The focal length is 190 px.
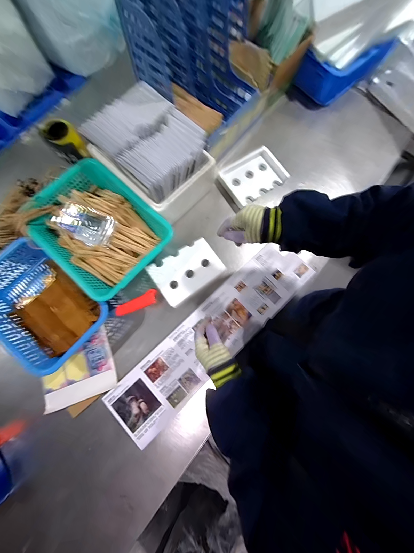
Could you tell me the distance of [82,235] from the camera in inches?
21.44

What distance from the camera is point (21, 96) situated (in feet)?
4.242

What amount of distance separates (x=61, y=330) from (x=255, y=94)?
0.901 meters

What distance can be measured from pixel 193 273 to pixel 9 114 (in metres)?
1.877

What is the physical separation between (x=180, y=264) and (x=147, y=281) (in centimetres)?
11.7

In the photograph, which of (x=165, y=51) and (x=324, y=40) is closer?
(x=165, y=51)

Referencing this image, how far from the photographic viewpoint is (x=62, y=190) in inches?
21.68

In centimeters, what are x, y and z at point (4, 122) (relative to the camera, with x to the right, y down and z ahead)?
(-142.1, -107.5, 136.9)

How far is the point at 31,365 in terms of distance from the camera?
467 millimetres

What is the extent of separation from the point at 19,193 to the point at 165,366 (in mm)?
688

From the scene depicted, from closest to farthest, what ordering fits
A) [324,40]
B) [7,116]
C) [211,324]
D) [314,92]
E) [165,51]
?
[211,324]
[165,51]
[324,40]
[314,92]
[7,116]

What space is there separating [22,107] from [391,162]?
2.169 m

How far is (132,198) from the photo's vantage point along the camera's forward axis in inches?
21.07

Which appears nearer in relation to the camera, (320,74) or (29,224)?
(29,224)

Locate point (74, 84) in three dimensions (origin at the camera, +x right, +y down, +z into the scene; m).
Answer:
(-1.005, -1.444, 1.479)

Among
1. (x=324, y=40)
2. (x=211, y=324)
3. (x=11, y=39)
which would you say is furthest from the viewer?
(x=11, y=39)

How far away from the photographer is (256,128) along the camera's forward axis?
680mm

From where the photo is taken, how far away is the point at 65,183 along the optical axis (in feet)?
1.804

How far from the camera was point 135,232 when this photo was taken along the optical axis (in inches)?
22.15

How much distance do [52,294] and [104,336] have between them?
0.609 ft

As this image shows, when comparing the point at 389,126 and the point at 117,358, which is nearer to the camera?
the point at 117,358

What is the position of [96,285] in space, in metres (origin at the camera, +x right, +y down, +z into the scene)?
(-0.291, 0.025, 0.510)

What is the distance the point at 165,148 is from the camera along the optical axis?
0.489m
